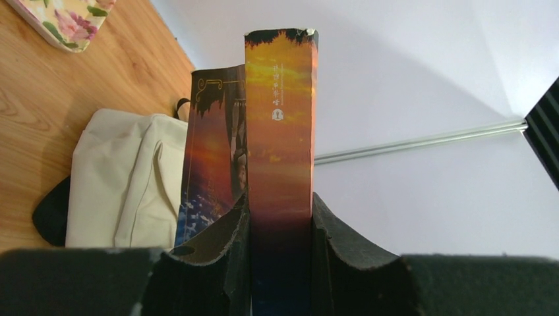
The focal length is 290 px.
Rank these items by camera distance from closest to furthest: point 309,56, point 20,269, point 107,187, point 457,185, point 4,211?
1. point 20,269
2. point 309,56
3. point 4,211
4. point 107,187
5. point 457,185

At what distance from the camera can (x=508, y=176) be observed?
2.992ft

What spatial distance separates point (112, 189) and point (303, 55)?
280 mm

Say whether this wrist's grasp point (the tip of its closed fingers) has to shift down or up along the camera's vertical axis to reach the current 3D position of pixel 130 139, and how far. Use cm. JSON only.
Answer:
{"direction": "up", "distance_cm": 4.0}

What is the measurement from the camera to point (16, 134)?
245mm

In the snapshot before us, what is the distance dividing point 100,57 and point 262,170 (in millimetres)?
365

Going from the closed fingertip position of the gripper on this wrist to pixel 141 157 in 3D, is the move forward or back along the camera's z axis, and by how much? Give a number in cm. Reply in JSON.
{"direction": "forward", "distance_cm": 16.2}

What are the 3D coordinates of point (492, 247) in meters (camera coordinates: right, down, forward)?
(0.615, 0.257, 0.836)

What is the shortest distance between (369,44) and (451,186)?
0.59 m

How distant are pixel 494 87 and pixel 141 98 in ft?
2.98

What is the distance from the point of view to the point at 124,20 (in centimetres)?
41.4

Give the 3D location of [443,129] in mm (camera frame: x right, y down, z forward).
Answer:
(553, -109, 983)

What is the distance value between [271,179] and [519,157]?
113.7 centimetres

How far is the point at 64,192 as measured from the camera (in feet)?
0.89

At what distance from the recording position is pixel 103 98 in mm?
349

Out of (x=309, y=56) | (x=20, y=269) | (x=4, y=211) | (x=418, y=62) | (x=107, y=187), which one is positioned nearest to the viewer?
(x=20, y=269)

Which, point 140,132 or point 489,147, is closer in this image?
point 140,132

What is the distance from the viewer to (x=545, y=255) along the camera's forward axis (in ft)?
2.62

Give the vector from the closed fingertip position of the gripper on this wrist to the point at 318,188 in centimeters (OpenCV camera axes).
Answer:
(12.6, 8.4, 89.5)

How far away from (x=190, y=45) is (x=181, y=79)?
0.308 feet

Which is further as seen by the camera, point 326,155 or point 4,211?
point 326,155

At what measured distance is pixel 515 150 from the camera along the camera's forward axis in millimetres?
943

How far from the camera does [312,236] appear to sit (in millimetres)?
100

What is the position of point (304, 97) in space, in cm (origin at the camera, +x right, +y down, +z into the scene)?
(0.6, -2.1, 9.5)

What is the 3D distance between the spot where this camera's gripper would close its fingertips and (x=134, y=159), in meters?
0.23

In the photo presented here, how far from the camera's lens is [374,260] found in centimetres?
6.4

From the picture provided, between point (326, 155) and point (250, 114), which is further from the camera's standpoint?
point (326, 155)
